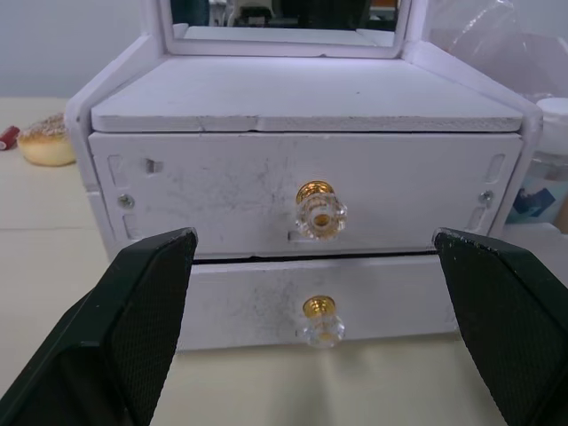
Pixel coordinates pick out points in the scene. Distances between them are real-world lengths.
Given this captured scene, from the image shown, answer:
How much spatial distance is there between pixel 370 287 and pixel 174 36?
190 millimetres

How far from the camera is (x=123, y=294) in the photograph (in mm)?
62

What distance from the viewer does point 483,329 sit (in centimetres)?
7.7

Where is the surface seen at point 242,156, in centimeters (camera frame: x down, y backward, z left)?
(-1.9, -12.3, 1.5)

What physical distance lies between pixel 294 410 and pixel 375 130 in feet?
0.402

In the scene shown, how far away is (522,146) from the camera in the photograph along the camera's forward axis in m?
0.128

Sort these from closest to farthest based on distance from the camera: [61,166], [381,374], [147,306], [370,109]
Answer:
1. [147,306]
2. [370,109]
3. [381,374]
4. [61,166]

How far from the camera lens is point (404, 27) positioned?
0.221 m

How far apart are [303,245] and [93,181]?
83 millimetres

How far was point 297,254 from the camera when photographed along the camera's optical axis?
0.146m

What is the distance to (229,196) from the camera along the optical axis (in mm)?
130

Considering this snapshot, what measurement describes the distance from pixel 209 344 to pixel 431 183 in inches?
4.98

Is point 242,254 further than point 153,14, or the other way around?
point 153,14

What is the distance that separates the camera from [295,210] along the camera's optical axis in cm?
13.4

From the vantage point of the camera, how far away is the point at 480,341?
7.8 cm

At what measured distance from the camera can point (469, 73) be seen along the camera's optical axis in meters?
0.164

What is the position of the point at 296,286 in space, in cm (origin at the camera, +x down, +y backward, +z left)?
(3.4, -15.4, -0.6)

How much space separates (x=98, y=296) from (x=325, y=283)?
0.349ft

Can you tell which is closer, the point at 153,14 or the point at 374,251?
the point at 374,251

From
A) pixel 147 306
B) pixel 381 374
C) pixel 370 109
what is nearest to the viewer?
pixel 147 306

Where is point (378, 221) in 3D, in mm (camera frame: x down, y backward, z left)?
(5, -138, -37)

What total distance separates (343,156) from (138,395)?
0.094 m

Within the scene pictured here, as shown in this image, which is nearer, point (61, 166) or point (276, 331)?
point (276, 331)
